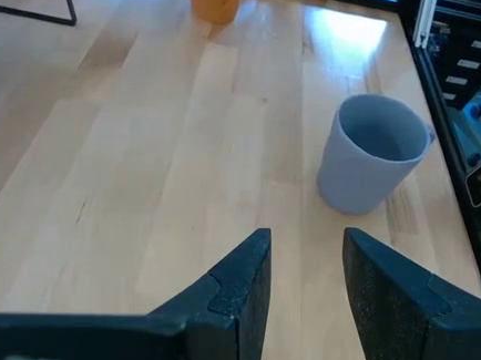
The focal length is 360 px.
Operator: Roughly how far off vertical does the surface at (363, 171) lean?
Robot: 6 deg.
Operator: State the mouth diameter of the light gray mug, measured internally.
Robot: 8.1 cm.
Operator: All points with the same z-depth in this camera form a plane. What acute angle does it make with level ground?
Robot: 37 deg.
